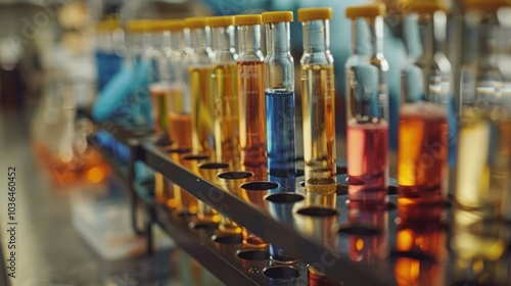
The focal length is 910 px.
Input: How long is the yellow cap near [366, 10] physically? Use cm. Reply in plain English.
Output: Approximately 1.5 cm.
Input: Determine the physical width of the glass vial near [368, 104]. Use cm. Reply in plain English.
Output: Just about 1.5 cm.
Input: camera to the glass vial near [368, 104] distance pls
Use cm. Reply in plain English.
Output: Somewhere near 35.5 cm.
